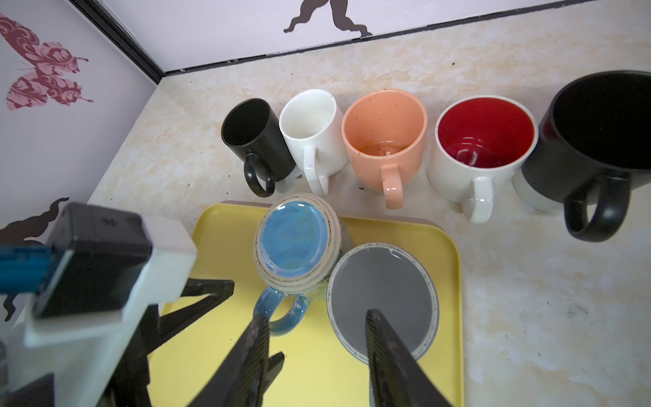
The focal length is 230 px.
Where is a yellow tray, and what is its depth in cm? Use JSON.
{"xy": [322, 378], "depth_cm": 24.7}
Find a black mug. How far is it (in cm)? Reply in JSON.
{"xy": [272, 158], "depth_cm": 33.6}
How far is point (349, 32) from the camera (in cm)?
48.6
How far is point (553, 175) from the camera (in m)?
0.202
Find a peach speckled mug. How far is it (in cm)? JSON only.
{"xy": [385, 120], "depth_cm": 29.6}
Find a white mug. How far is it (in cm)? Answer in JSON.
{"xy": [310, 115], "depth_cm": 33.7}
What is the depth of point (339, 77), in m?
0.436
